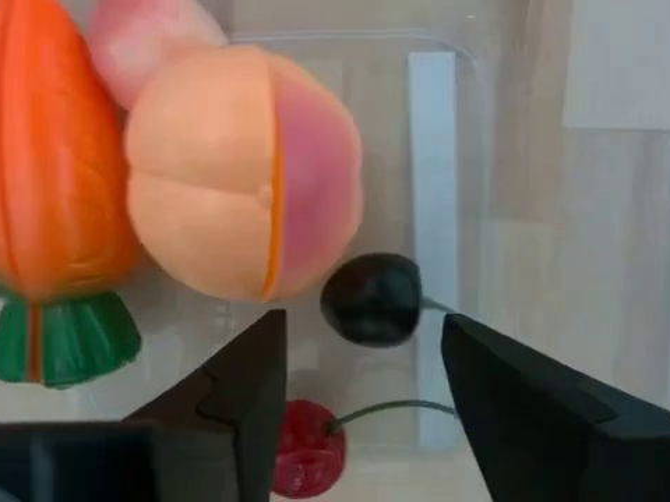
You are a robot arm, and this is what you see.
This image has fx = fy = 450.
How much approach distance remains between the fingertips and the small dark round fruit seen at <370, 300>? approximately 7 millimeters
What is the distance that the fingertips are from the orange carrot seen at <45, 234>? approximately 73 millimeters
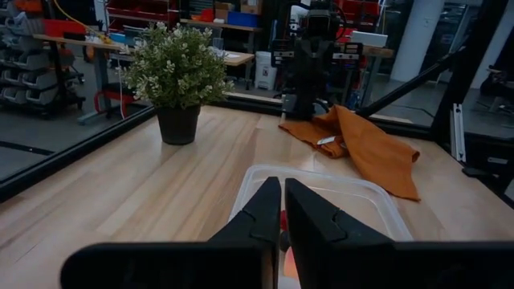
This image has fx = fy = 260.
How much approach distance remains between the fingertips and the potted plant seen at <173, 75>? approximately 331 millimeters
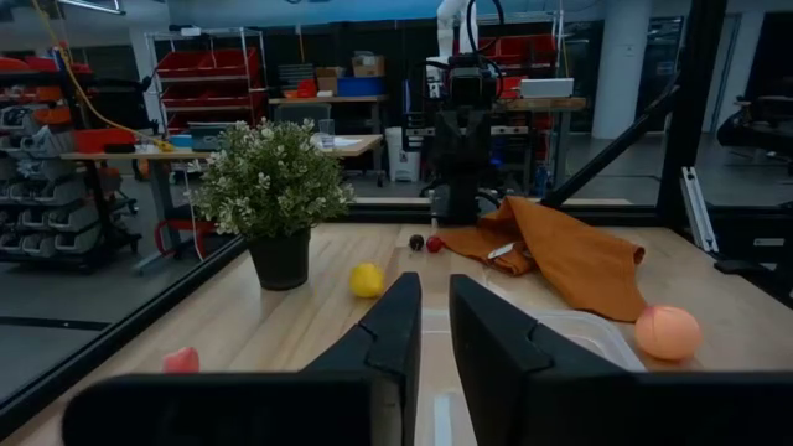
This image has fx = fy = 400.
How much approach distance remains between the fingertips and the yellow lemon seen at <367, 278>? approximately 347 millimeters
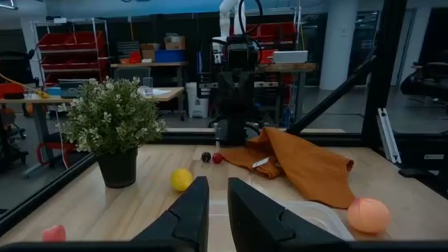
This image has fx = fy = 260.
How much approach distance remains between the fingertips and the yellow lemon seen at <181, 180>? approximately 346 millimeters
